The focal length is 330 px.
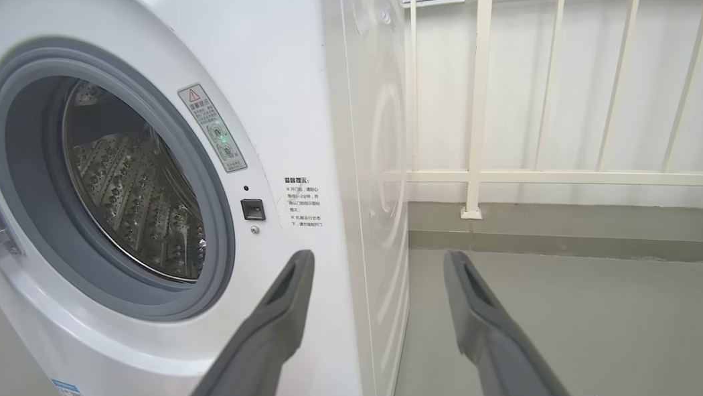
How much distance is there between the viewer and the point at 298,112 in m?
0.262

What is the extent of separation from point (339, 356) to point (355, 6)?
338 mm

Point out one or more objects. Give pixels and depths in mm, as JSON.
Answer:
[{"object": "white railing", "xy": [476, 100], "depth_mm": 1037}]

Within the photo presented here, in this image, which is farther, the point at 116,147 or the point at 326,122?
the point at 116,147

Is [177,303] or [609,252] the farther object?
[609,252]

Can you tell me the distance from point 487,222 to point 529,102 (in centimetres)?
42.8

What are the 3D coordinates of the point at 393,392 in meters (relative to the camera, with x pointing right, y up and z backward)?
(0.075, -0.357, -0.560)

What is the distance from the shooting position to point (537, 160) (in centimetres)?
109.9

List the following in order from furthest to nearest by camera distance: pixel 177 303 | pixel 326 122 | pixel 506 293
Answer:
1. pixel 506 293
2. pixel 177 303
3. pixel 326 122

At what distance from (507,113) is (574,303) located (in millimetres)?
667

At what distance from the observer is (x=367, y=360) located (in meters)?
0.366

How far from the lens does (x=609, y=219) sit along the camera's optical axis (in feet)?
3.504

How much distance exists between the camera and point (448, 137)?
122.2cm

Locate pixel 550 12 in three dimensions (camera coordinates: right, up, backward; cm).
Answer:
(61.2, 57.1, -102.3)

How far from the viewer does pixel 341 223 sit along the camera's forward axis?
0.943 feet

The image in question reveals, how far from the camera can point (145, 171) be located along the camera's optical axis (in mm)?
717

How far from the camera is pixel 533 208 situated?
3.967 feet

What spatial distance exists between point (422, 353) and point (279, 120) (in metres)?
0.628
